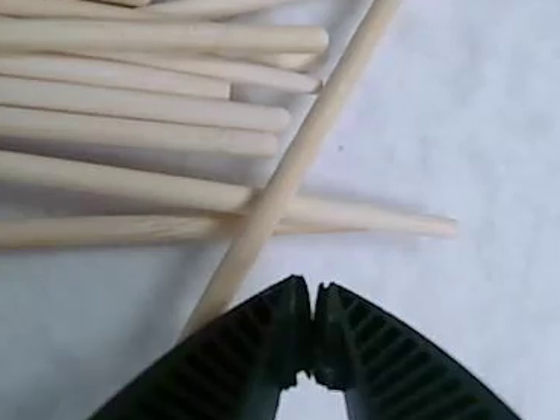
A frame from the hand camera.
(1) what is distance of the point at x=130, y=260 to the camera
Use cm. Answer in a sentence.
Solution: The point at x=130, y=260 lies at roughly 14.7 cm from the camera.
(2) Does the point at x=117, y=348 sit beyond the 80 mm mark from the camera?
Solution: yes
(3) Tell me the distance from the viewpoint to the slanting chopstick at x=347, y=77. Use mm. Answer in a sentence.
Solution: The z-distance from the camera to the slanting chopstick at x=347, y=77 is 151 mm.
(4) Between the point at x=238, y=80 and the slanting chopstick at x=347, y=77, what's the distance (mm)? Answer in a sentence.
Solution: Measured in 3D, the distance from the point at x=238, y=80 to the slanting chopstick at x=347, y=77 is 24 mm.
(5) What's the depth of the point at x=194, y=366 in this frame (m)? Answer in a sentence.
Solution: The camera is separated from the point at x=194, y=366 by 0.113 m.
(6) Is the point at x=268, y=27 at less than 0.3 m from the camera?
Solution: yes
